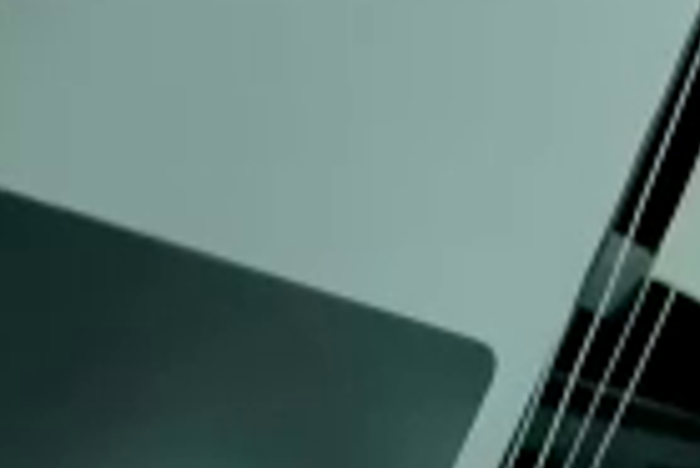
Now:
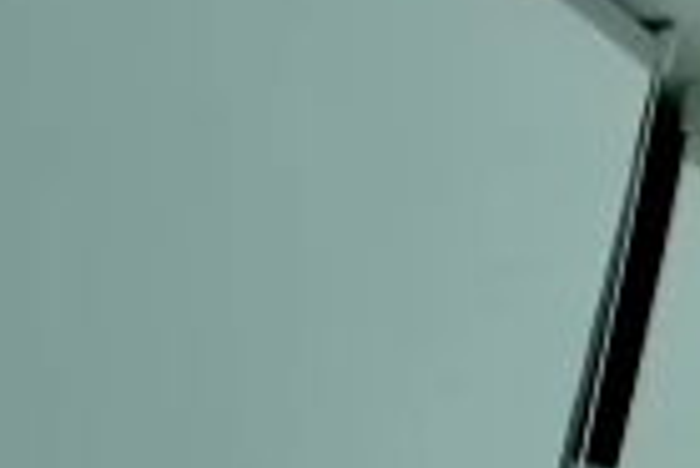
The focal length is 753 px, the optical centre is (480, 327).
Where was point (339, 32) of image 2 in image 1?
out of view
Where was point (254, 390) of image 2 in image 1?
[320, 24]
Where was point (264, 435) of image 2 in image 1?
[324, 78]
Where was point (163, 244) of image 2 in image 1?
out of view
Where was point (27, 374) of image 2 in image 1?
out of view
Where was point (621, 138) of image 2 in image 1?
out of view
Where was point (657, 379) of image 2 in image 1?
out of view
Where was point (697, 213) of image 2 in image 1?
out of view
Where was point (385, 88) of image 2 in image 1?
out of view
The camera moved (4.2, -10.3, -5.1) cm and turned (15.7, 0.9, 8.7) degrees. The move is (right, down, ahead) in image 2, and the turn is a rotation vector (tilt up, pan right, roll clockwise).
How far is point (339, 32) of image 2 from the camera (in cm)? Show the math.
In image 1: out of view, so can't triangulate
Depth ≈ 64.8 cm
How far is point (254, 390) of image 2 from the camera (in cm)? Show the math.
In image 1: (320, 24)
Lens distortion: too large to triangulate
Depth ≈ 60.7 cm
